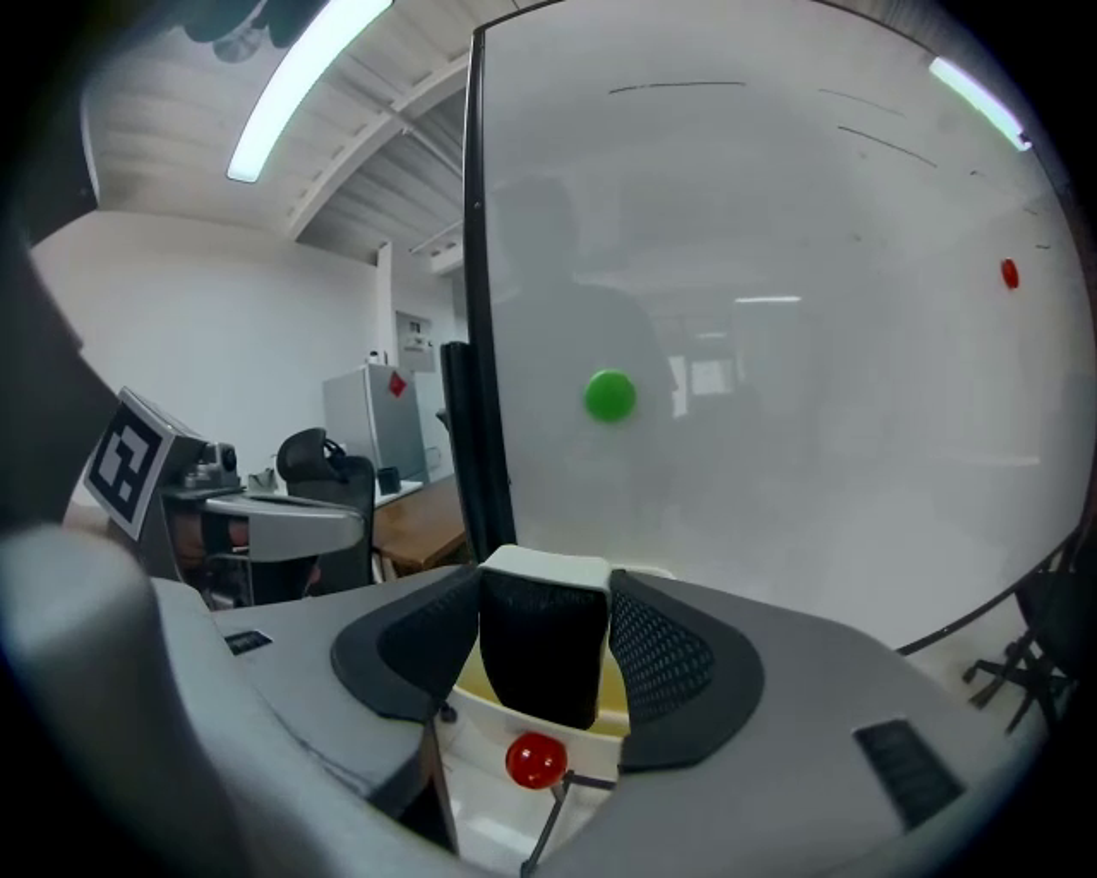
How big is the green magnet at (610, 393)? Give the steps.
Physical span: about 3.6 cm
Endpoints: (610, 369), (610, 422)
Span in pixels = 422 - 369 = 53 px
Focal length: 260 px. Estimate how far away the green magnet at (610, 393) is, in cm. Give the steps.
Depth = focal length * physical span / span in pixels = 260 * 3.6 / 53 = 17.7 cm
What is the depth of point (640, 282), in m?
0.158
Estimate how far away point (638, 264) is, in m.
0.156
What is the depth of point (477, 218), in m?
0.189
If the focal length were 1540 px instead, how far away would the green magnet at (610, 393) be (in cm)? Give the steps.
Depth = focal length * physical span / span in pixels = 1540 * 3.6 / 53 = 104.6 cm
